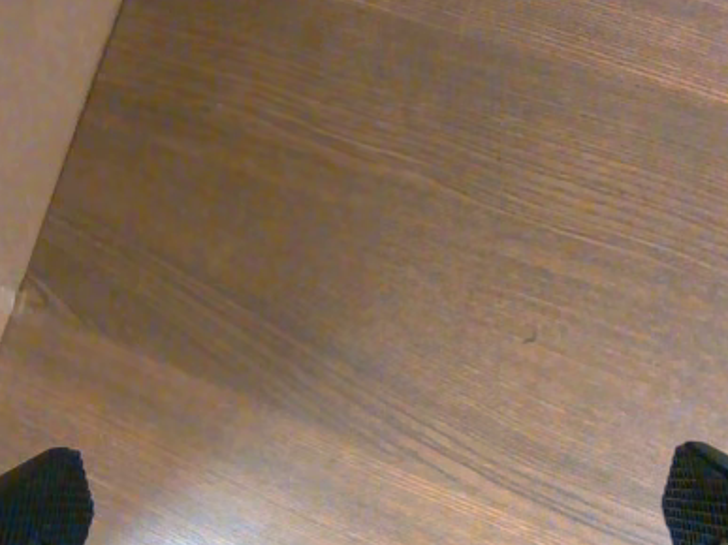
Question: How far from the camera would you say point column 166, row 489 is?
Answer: The depth is 42.4 cm.

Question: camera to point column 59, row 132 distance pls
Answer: I'd say 44.7 cm.

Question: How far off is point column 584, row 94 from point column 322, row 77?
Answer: Best guess: 17.3 cm.

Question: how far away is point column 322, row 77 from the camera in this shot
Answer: Estimated at 41.8 cm.

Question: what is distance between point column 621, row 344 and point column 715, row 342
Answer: I'd say 5.3 cm.

